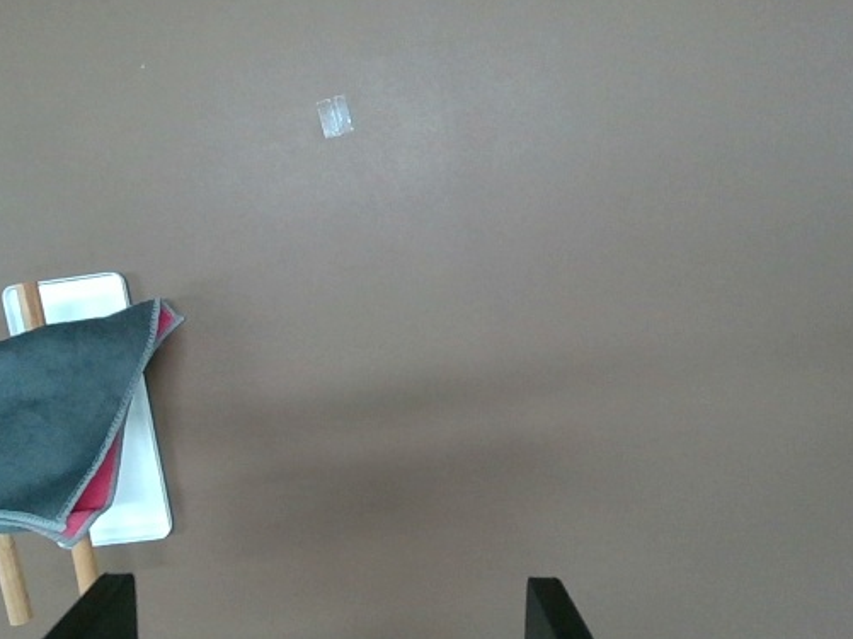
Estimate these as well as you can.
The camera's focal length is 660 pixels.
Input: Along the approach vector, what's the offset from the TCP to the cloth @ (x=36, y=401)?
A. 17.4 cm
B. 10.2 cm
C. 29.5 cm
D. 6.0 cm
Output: C. 29.5 cm
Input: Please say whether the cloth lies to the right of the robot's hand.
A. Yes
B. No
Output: B. No
